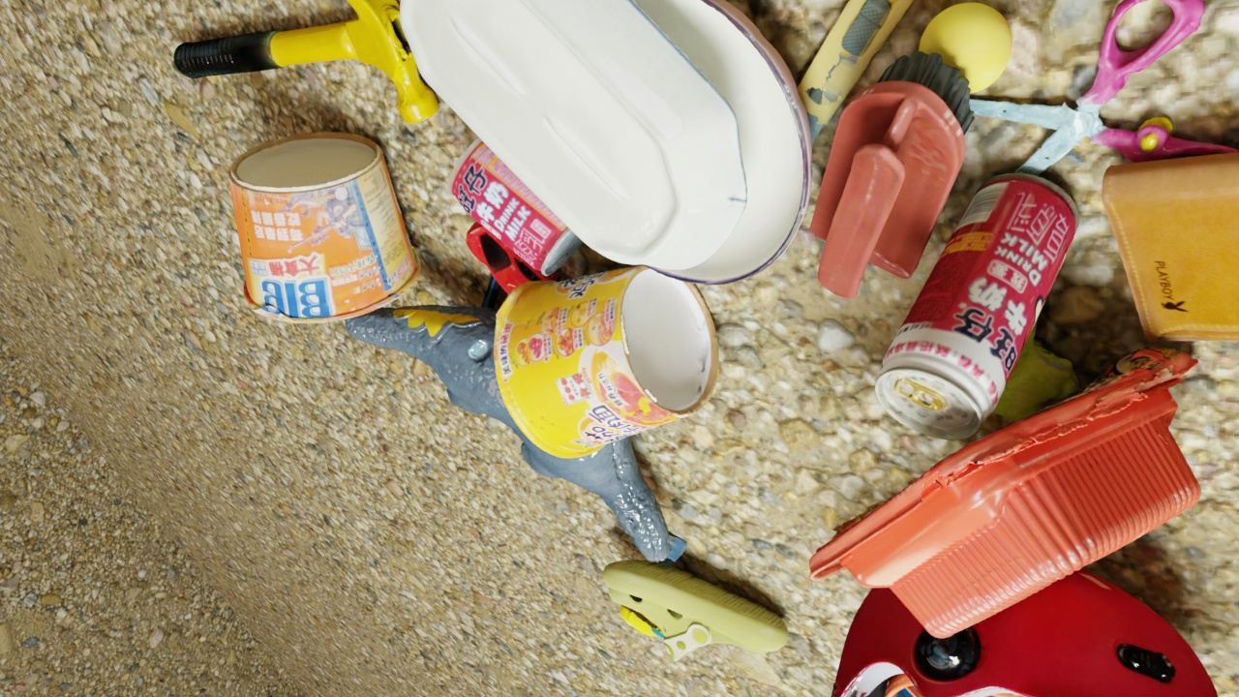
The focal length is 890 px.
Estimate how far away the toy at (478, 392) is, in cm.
76.1
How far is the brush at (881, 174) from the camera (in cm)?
43.8
